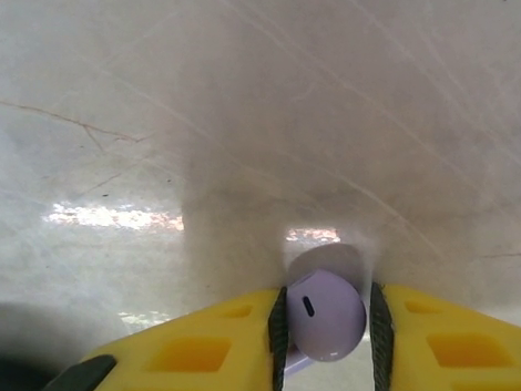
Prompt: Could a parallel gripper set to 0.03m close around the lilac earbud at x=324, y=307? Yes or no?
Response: yes

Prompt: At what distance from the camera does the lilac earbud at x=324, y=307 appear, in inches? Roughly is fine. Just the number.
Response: 3

